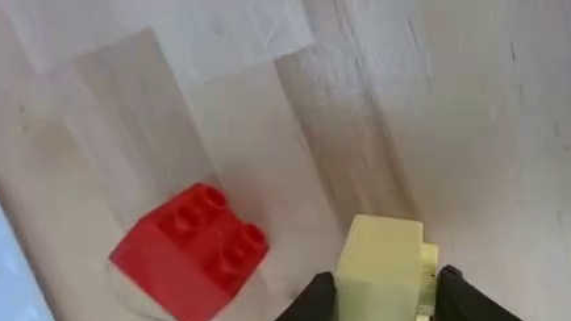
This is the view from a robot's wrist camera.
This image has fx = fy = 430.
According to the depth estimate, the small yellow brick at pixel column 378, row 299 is 9.9 cm from the camera.
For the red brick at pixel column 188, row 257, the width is 3.1 cm.
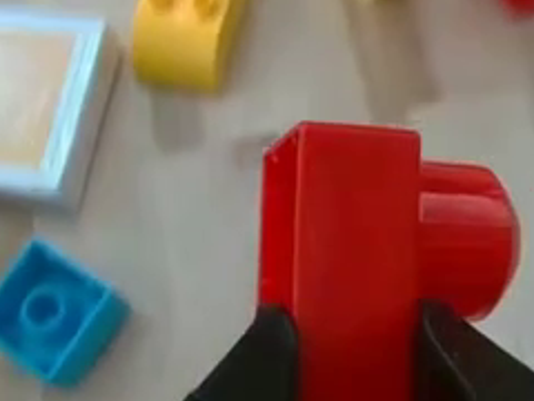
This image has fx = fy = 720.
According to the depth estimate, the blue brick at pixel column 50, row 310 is 22.3 cm from the camera.
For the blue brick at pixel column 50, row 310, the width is 3.9 cm.
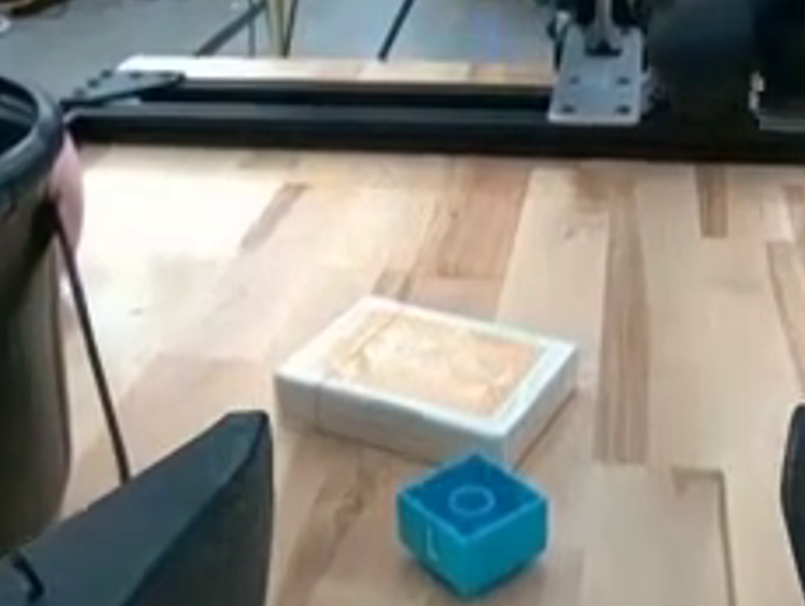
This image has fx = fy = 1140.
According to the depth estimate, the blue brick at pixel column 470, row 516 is 33.0 cm from the camera.
